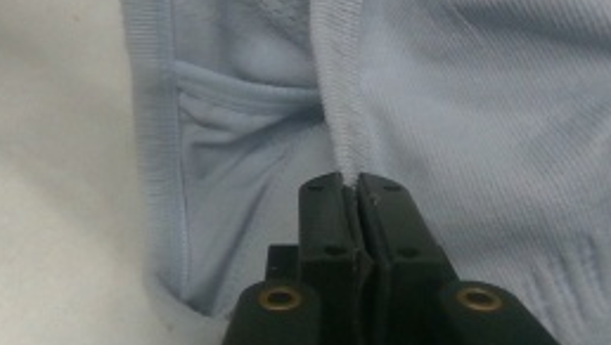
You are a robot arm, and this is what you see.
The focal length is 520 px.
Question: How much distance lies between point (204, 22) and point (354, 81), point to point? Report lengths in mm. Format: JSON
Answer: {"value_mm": 37}

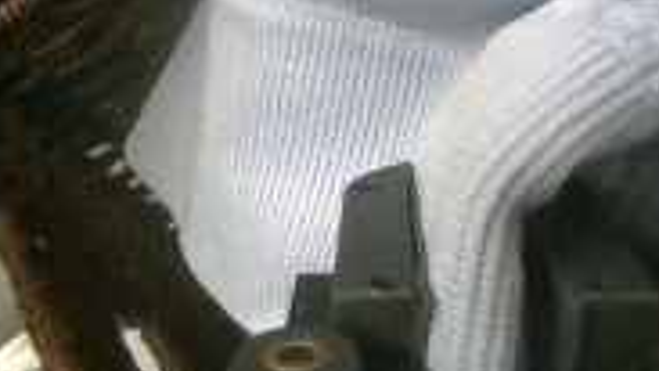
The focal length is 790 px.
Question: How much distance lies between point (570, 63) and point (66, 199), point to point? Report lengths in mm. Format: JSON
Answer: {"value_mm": 179}

